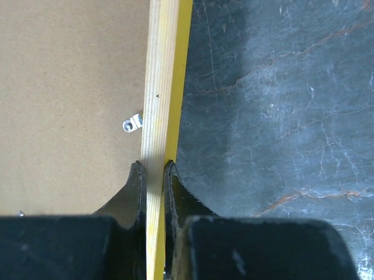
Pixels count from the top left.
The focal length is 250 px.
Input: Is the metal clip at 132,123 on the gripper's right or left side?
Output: My answer: left.
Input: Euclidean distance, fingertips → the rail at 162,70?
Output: Something like 2.2 in.
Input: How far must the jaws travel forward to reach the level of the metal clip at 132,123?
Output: Roughly 2.5 in.
